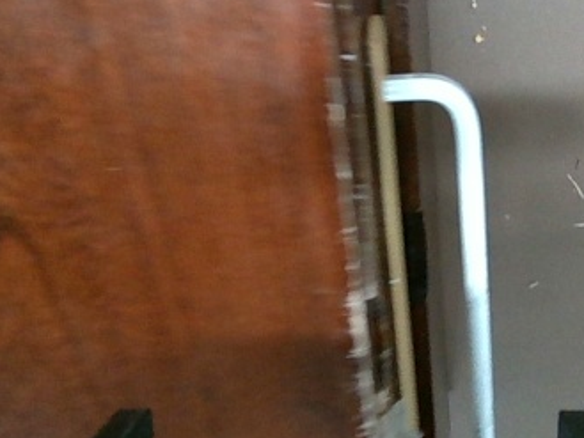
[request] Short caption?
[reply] Bar handle beside reddish-brown wood
[request] Camera-to-handle at (474, 265) range? Roughly is fine. Tell me briefly.
[reply] The depth is 24 centimeters.
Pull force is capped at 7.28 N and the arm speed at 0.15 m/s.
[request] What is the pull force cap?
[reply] 7.28 N
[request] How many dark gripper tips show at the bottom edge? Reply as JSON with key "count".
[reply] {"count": 2}
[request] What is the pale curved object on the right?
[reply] It is a bar handle.
